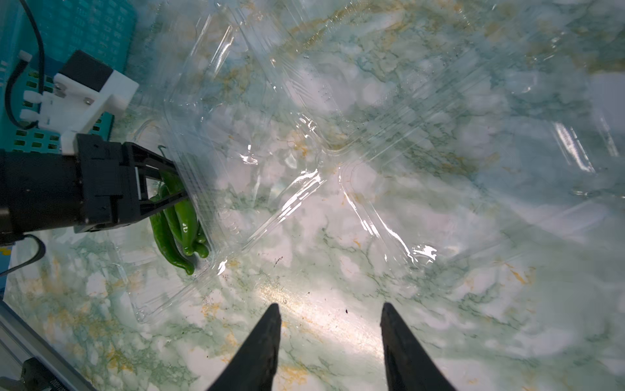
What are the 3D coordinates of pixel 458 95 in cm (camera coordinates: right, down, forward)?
(12.0, -7.9, 19.3)

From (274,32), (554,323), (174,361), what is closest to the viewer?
(554,323)

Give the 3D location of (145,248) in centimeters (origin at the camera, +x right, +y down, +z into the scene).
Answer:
(-23.6, 7.1, 29.1)

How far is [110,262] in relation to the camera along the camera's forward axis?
31.4 cm

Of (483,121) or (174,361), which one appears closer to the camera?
(483,121)

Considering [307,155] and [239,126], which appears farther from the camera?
[239,126]

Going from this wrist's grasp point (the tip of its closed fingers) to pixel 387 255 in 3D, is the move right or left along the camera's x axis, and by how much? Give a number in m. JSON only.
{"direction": "right", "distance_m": 0.060}

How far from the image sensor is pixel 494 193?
0.182m

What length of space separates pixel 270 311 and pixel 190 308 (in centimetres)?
24.1

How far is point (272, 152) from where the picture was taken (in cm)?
24.1

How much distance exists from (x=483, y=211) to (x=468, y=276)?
0.053 metres

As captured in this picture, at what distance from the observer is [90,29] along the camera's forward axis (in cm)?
27.9

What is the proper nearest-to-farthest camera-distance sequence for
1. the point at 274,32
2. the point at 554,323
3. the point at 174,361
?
the point at 554,323 < the point at 274,32 < the point at 174,361

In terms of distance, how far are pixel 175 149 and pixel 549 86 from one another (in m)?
0.389

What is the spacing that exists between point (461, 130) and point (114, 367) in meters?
0.512

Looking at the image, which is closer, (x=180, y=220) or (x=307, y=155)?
(x=307, y=155)

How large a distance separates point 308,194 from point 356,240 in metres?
0.065

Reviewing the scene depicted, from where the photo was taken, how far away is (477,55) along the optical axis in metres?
0.190

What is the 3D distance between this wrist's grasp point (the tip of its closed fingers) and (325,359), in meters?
0.158

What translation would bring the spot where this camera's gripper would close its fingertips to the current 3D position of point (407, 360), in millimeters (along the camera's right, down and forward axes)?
(25, -4, -30)

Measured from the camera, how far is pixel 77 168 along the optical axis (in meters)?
0.168

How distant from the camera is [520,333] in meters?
0.173

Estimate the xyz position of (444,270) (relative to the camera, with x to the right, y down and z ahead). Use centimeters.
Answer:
(10.5, 6.4, 18.9)

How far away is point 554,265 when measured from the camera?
0.168 meters

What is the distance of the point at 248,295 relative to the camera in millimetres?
242

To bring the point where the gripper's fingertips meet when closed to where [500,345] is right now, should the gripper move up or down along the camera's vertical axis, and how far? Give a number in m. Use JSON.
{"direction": "down", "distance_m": 0.065}

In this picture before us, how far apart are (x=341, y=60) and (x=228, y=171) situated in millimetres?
169
